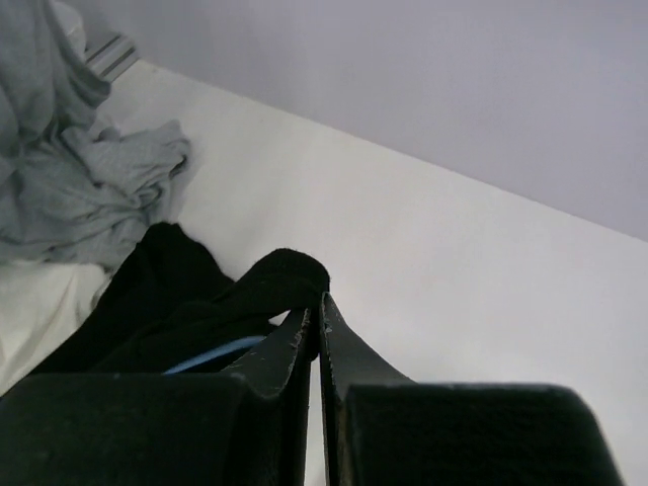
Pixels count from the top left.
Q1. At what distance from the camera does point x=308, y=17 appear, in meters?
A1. 0.495

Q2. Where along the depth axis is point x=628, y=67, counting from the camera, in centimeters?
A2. 39.5

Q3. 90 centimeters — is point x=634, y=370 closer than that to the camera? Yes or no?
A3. Yes.

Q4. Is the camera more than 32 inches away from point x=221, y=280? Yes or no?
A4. No.

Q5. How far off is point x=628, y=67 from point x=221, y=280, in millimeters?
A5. 482

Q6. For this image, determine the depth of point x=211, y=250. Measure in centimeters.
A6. 51.0

